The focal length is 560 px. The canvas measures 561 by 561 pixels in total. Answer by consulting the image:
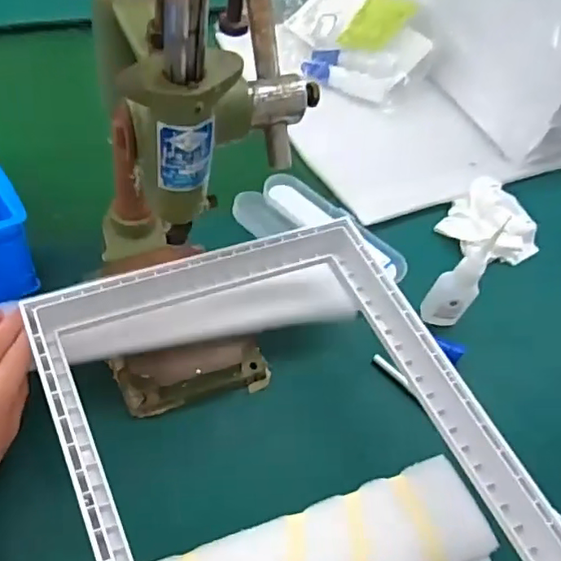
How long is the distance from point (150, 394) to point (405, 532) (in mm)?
223

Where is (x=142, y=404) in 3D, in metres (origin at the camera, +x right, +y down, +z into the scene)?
(-0.116, 0.103, 0.443)

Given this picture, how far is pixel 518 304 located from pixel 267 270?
310 mm

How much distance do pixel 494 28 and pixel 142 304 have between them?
0.513m

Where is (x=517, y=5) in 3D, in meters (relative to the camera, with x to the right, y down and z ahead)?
(0.228, -0.261, 0.698)

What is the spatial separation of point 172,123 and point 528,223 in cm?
43.9

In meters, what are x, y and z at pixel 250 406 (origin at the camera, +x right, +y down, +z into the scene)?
(-0.028, 0.112, 0.478)

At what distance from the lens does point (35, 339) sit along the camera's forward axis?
37.1cm

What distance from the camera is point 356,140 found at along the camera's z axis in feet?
2.422

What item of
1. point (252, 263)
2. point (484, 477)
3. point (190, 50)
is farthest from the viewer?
point (252, 263)

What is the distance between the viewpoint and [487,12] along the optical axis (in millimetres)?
726

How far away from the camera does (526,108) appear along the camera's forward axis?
27.80 inches

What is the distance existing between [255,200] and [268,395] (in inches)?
8.48

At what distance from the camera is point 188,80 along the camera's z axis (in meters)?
0.328

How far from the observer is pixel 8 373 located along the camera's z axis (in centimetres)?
37.2

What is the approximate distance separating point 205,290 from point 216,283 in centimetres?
1.1

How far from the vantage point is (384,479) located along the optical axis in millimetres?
415

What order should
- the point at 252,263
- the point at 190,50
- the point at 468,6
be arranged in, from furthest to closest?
the point at 468,6, the point at 252,263, the point at 190,50

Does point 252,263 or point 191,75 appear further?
point 252,263

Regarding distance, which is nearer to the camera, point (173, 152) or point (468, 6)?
point (173, 152)

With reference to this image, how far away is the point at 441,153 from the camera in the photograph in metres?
0.714

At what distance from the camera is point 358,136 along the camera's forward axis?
29.12 inches
